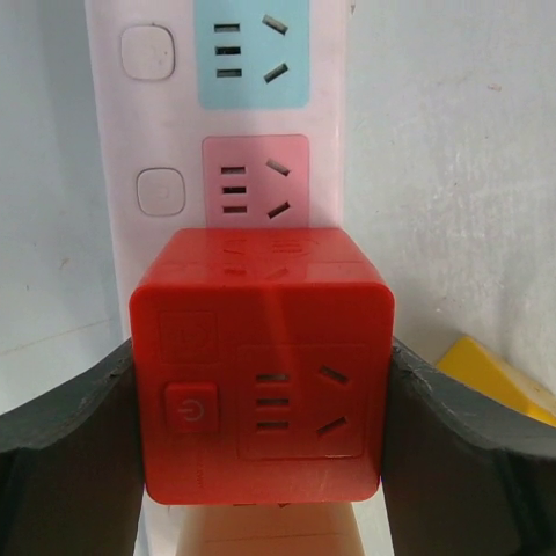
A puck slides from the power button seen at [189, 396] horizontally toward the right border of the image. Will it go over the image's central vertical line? Yes.
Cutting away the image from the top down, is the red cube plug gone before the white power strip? No.
